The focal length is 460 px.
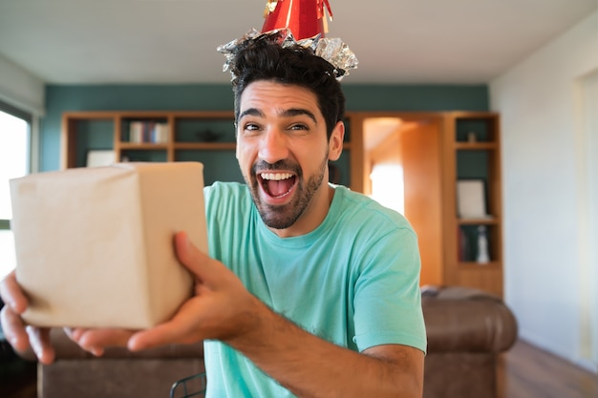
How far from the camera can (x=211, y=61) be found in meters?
4.57

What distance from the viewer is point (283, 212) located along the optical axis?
1026mm

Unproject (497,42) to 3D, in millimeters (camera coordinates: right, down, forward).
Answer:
(1771, -1399, 4109)

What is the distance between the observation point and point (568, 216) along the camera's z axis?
3859 millimetres

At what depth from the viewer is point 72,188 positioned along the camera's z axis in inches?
20.1

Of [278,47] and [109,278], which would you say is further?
[278,47]

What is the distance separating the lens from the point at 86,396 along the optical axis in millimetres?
2287

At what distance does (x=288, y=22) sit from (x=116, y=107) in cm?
464

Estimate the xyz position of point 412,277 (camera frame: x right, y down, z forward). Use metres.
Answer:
(0.22, 0.15, 0.87)

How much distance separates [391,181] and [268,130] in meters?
7.83

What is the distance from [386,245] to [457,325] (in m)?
1.55

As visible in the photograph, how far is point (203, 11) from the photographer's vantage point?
3.47 metres

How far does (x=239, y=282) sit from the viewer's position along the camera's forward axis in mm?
570

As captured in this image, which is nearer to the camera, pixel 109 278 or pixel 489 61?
pixel 109 278

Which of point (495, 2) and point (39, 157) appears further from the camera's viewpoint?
point (39, 157)

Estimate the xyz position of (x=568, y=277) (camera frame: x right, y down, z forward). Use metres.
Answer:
(2.27, 0.66, 3.87)

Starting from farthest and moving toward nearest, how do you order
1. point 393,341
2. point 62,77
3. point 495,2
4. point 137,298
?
point 62,77 > point 495,2 > point 393,341 > point 137,298

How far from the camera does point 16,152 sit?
15.9 ft

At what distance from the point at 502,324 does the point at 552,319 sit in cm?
230

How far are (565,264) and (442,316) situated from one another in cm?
229

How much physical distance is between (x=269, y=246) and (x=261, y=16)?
2.96 metres

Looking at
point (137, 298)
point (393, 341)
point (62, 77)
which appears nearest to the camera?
point (137, 298)

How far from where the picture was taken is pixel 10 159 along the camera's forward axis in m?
4.62
